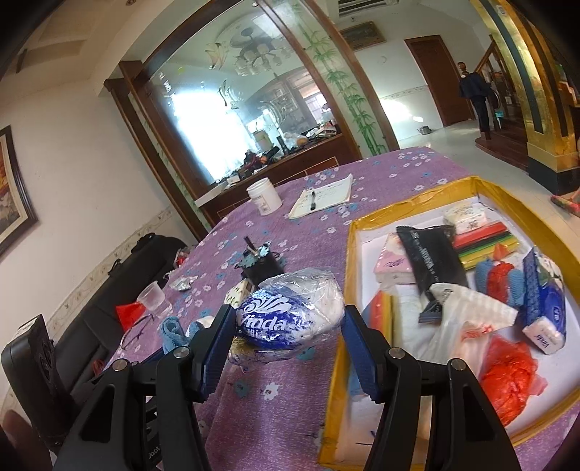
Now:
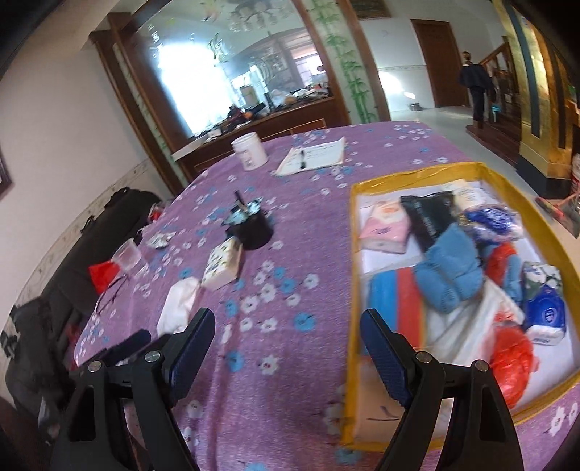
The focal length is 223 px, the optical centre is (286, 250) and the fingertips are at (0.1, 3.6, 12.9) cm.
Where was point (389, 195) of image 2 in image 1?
[387, 228]
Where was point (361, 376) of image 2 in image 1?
[350, 402]
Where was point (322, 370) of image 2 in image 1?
[318, 395]
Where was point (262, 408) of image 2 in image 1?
[261, 429]
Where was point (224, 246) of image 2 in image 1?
[237, 287]
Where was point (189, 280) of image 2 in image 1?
[207, 319]
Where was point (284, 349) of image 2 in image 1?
[285, 377]
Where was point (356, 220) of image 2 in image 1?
[356, 256]
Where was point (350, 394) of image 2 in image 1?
[330, 411]
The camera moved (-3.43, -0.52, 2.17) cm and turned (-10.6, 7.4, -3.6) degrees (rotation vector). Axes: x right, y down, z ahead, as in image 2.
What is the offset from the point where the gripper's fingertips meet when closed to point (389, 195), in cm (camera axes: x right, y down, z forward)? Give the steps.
In image 1: (387, 228)
Lens distortion: noticeable, but triangulation still works here
Without the rotation = (387, 228) rotated by (10.6, -7.4, 3.6) degrees = (359, 193)
Shift in x = 359 − 389 = -30 px
Pixels from centre = 359 − 286 = 73 px
Depth = (focal length × move right − pixels from centre × move ahead) ÷ shift = (223 × (-3.43) − 73 × 2.17) ÷ (-30) = (-764.89 − 158.41) ÷ (-30) = -923.3 ÷ (-30) = 30.8 cm
Right of the camera ≈ 15.8 cm
Down from the camera ≈ -8.4 cm
Offset = (right, down, depth) − fingertips = (15.8, -8.4, 30.8) − (0.1, 3.6, 12.9) = (15.7, -12.0, 17.9) cm
Between the fingers? no
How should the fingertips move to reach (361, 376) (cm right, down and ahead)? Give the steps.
In image 1: (350, 402)
Lens distortion: noticeable, but triangulation still works here
Without the rotation = (350, 402) rotated by (10.6, -7.4, 3.6) degrees = (308, 347)
Shift in x = 308 − 361 = -53 px
Pixels from centre = 308 − 286 = 22 px
Depth = (focal length × move right − pixels from centre × move ahead) ÷ shift = (223 × (-3.43) − 22 × 2.17) ÷ (-53) = (-764.89 − 47.74) ÷ (-53) = -812.63 ÷ (-53) = 15.3 cm
Right of the camera ≈ 6.1 cm
Down from the camera ≈ 10.3 cm
Offset = (right, down, depth) − fingertips = (6.1, 10.3, 15.3) − (0.1, 3.6, 12.9) = (6.0, 6.7, 2.4) cm
Between the fingers? no
